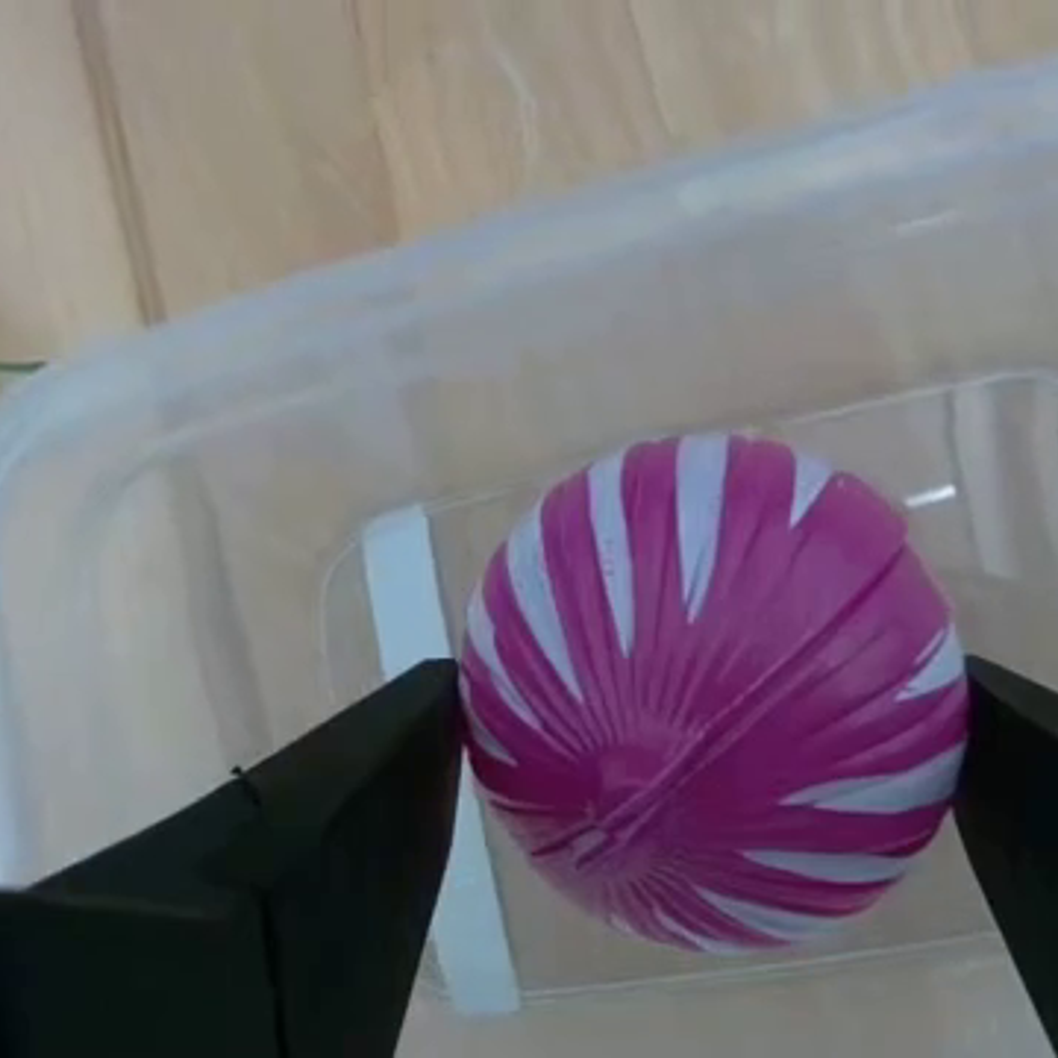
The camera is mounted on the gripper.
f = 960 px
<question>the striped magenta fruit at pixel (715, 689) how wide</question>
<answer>4.9 cm.</answer>
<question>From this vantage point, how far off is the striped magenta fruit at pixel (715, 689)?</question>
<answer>8.7 cm.</answer>
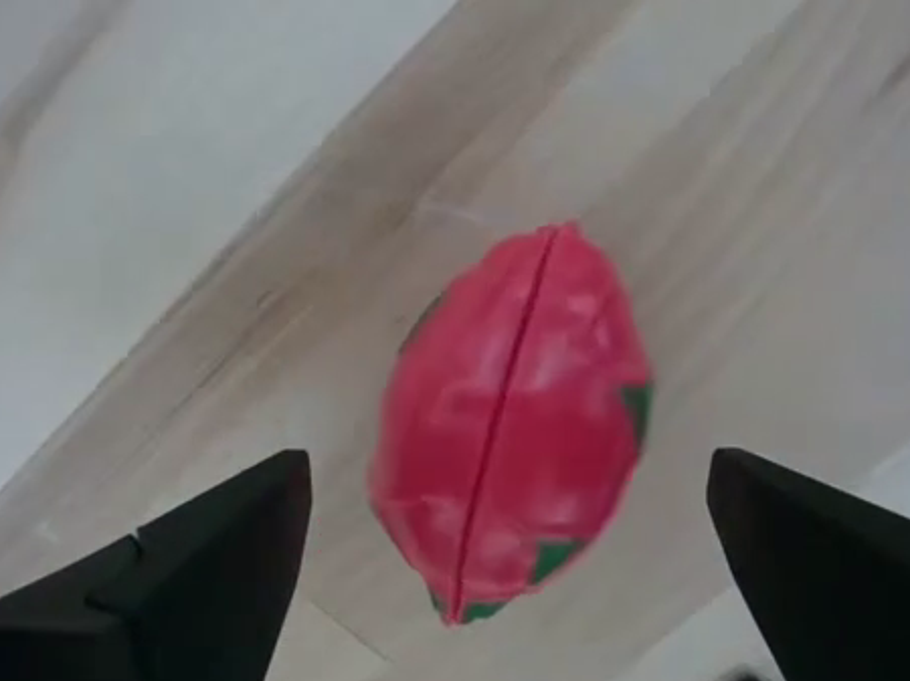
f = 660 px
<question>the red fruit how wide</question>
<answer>5.2 cm.</answer>
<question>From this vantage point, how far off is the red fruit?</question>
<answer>9.8 cm.</answer>
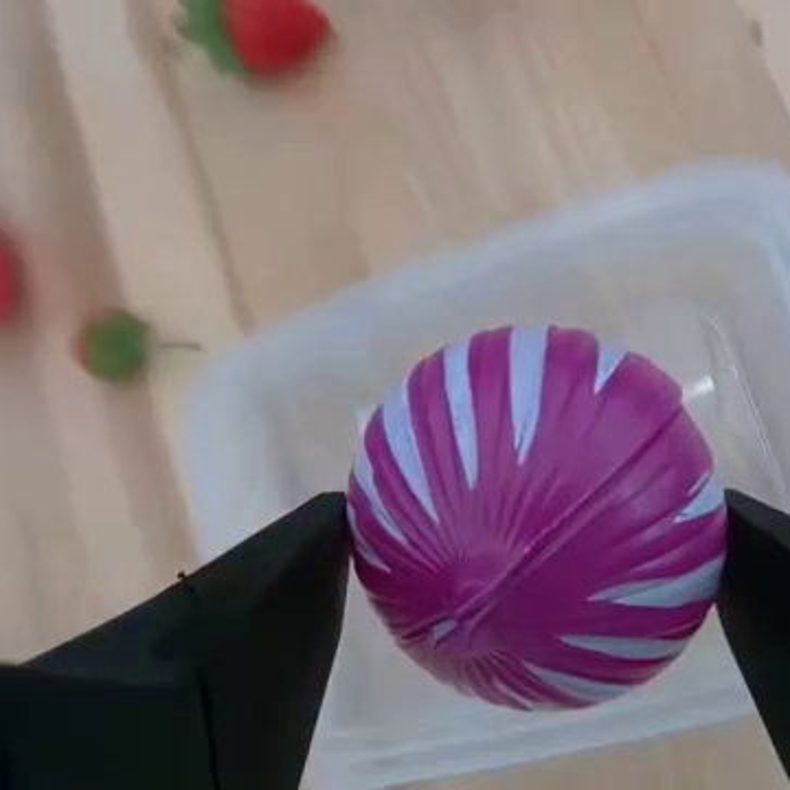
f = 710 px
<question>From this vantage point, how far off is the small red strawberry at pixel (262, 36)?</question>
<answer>24.2 cm.</answer>
